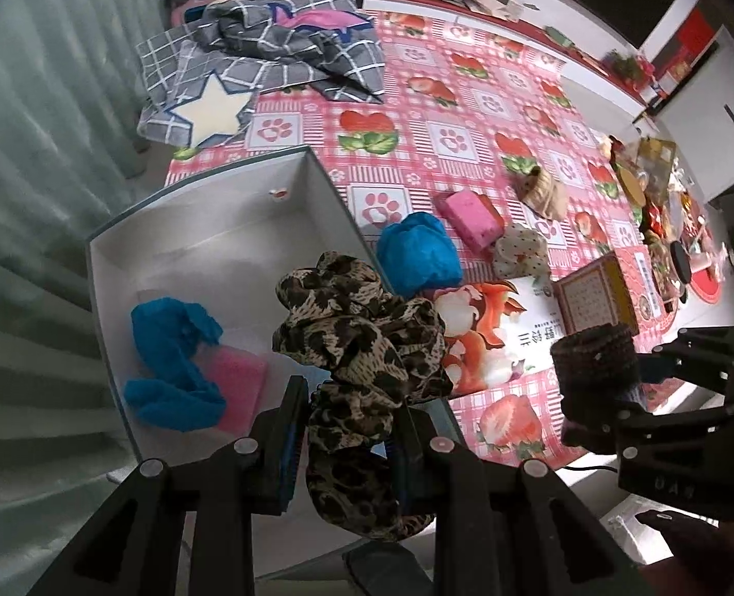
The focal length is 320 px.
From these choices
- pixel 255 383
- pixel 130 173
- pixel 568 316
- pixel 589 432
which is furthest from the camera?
pixel 130 173

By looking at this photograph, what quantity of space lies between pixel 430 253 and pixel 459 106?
1.083 feet

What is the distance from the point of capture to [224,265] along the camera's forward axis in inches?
11.19

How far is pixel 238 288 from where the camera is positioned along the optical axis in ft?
0.923

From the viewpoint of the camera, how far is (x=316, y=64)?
1.214 ft

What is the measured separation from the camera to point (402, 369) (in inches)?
3.59

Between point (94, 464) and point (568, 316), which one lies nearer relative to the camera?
point (568, 316)

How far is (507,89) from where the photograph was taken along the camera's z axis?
494mm

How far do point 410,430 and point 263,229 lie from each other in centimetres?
26.9

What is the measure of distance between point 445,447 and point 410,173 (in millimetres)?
352

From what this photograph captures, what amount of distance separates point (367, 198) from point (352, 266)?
249 mm

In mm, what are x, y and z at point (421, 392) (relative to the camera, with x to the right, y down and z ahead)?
(20, 35, 113)

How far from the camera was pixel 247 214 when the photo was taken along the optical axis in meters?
0.284

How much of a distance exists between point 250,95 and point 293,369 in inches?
13.63

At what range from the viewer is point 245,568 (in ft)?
0.124

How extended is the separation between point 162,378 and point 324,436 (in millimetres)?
176

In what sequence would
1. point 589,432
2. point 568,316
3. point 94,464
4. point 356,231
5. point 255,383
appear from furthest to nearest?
1. point 94,464
2. point 568,316
3. point 255,383
4. point 356,231
5. point 589,432

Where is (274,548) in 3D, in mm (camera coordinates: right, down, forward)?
(-64, 185, 172)

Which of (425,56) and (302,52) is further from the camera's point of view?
(425,56)

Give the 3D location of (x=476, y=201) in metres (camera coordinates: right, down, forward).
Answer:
(0.131, -0.113, 0.347)

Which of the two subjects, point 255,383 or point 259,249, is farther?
point 259,249

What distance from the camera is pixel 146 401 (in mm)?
162

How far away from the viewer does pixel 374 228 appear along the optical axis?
33.4cm
